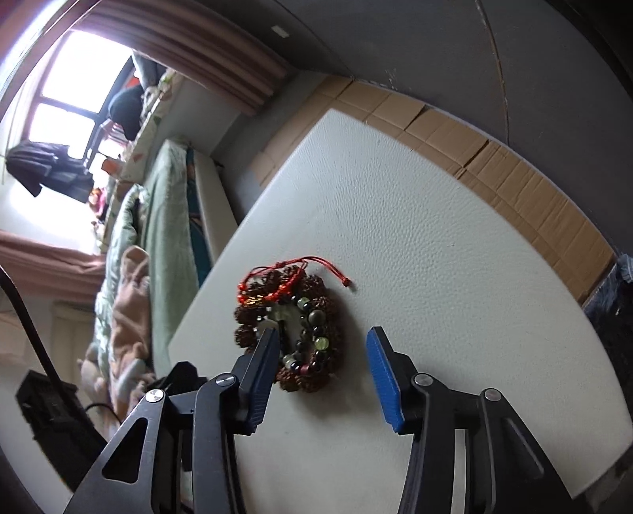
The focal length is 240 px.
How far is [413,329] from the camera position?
12.4 cm

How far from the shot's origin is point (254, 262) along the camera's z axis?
8.91 inches

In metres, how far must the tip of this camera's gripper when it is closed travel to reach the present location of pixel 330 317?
0.024

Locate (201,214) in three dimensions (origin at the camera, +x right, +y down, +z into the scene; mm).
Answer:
(-427, -207, 790)

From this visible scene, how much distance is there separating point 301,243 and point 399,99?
802 millimetres

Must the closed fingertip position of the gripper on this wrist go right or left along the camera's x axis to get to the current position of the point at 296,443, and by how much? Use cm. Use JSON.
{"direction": "left", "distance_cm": 2.0}

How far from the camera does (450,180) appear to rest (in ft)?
0.393

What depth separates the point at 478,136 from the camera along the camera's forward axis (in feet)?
1.585

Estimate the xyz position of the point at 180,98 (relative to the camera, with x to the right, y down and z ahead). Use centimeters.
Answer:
(-84.3, -105.0, 100.6)

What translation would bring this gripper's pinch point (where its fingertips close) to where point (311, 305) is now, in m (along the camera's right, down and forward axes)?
(-0.007, -0.016, 0.018)

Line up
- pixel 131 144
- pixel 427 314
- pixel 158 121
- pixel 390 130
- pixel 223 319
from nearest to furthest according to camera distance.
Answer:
pixel 427 314, pixel 223 319, pixel 390 130, pixel 158 121, pixel 131 144

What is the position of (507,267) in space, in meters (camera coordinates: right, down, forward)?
(0.092, -0.002, 0.094)

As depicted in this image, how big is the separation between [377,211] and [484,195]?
1.640ft

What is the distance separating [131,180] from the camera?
3.908 ft

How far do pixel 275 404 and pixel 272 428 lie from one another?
0.025 metres

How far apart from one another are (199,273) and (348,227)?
52.4 centimetres

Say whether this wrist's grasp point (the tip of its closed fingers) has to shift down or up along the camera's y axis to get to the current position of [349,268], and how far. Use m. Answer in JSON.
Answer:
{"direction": "up", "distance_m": 0.039}

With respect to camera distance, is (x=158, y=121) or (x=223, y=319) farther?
(x=158, y=121)

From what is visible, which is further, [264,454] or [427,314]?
[264,454]

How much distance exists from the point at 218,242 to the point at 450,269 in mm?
735

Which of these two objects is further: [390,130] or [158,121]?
[158,121]

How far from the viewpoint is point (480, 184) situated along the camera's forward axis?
0.477m

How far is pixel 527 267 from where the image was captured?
87 millimetres

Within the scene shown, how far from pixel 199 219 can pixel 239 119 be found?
99.4cm

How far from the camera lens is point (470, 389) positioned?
9.6 centimetres

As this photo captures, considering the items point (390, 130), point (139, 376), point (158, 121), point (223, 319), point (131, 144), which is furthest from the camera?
point (131, 144)

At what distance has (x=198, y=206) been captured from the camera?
2.707 feet
